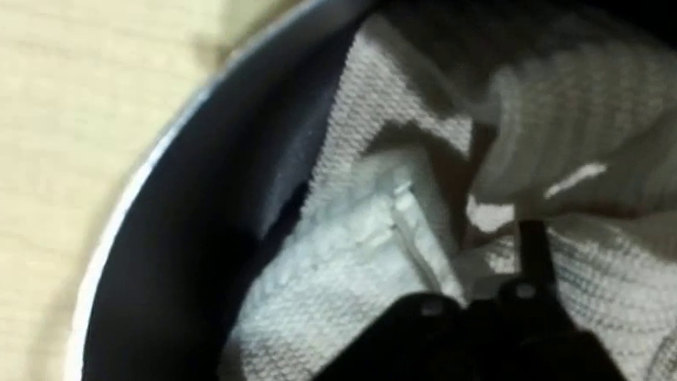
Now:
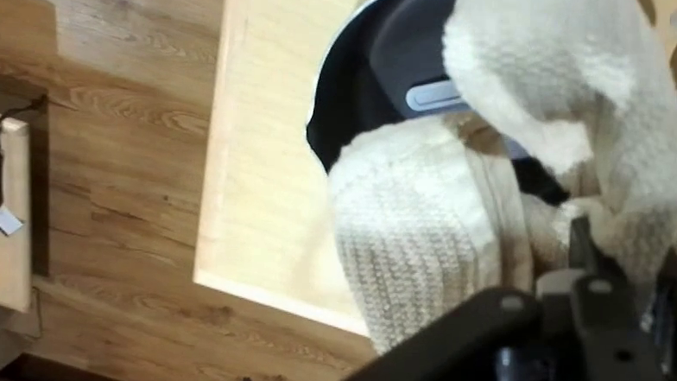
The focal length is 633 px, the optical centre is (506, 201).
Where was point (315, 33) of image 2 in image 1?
[114, 194]
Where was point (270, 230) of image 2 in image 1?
out of view
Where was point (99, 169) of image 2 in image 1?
out of view
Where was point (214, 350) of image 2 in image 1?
out of view
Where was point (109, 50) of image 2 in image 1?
out of view
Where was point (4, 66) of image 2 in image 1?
out of view
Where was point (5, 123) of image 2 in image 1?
out of view
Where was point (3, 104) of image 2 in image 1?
out of view
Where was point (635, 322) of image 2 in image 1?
on the gripper
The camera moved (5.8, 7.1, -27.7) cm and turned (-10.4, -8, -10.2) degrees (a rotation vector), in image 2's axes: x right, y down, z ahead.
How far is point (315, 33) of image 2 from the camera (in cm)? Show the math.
Same point in image 1: (114, 194)
Lens distortion: small
Corrected for the turn = (114, 194) rotated by (10.4, 8, 10.2) degrees = (235, 23)
Shift in x = 235 - 315 = -80 px
Pixels from centre = 235 - 506 = -271 px
Depth = (focal length · move right - pixels from centre · move ahead) / shift = (633 · 5.8 - (-271) · (-27.7)) / (-80) = (3671.4 - 7506.7) / (-80) = -3835.3 / (-80) = 47.9 cm
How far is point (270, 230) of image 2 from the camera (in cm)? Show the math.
Same point in image 1: out of view, so can't triangulate
Depth ≈ 56.5 cm
